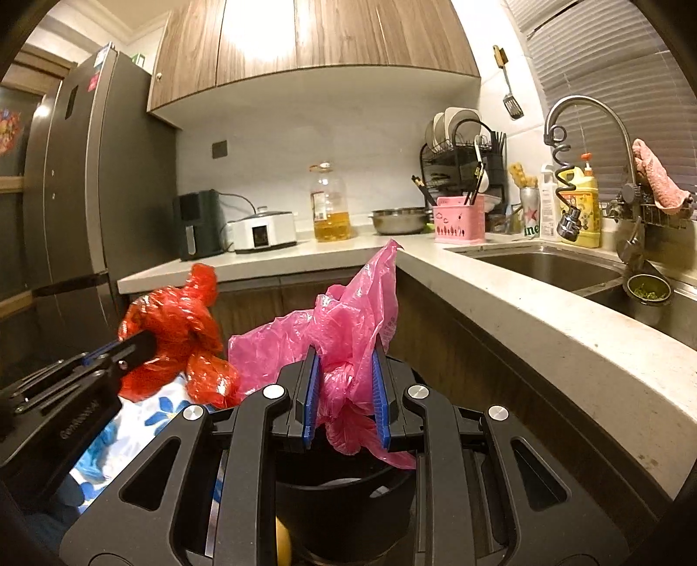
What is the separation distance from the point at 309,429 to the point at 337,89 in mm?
1346

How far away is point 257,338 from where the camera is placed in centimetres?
14.0

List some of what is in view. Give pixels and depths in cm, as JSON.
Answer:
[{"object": "black trash bin", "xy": [348, 500], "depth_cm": 15.0}, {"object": "pink bag", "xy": [343, 330], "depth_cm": 11.5}]

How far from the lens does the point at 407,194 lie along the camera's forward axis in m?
1.282

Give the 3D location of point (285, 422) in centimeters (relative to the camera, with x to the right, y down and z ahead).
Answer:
(-1.8, 4.3, 6.9)

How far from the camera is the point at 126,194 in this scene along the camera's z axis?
2.475 feet

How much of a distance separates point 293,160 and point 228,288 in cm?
76.5

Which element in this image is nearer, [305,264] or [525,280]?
[525,280]

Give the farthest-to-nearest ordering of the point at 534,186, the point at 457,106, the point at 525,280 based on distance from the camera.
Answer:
the point at 457,106
the point at 534,186
the point at 525,280

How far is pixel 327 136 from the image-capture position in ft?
3.922

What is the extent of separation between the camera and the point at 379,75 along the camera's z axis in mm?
905

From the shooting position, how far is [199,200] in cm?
101.2

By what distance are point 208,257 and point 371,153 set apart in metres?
0.920

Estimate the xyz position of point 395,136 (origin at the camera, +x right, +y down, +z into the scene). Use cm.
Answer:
(25.9, -72.2, 121.5)

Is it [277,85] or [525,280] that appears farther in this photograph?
[277,85]

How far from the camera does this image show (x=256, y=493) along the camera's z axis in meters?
0.040

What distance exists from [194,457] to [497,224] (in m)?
1.067

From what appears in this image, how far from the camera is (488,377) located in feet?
1.009
